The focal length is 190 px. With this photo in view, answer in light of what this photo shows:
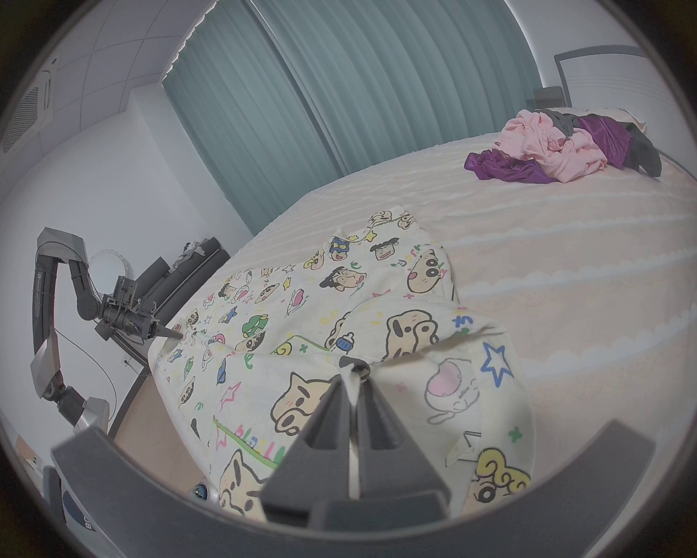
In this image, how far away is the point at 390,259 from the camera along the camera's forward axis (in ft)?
0.743

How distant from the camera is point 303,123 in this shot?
1307 millimetres

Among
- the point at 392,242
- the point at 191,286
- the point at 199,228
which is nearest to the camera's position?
the point at 392,242

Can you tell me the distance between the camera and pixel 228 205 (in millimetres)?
2002

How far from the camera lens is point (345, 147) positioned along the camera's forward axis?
1.349 m

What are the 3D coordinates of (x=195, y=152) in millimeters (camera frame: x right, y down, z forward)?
(-1858, -1546, 1572)

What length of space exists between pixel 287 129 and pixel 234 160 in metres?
0.787

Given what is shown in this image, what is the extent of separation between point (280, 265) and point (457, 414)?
1.320 ft

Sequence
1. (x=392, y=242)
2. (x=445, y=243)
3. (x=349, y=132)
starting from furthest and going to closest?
(x=349, y=132) > (x=392, y=242) > (x=445, y=243)

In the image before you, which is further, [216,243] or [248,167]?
[216,243]

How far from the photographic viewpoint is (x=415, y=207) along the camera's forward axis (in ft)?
1.057

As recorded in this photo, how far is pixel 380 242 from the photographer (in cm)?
27.7

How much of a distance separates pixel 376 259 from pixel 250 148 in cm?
214.5

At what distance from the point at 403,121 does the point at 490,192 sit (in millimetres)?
1347

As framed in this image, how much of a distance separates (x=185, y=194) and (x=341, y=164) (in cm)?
177.2

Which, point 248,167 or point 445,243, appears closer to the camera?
point 445,243

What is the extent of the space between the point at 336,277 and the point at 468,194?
27.1 cm

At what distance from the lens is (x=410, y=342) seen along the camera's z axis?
11.8cm

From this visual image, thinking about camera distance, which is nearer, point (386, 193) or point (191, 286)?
point (386, 193)

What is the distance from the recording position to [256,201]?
201.0 cm

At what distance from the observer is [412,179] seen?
47.6cm

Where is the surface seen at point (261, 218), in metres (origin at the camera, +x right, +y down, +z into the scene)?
(-1.117, -0.780, 2.185)

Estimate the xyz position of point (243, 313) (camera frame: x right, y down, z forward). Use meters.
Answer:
(-0.186, 0.059, 0.302)
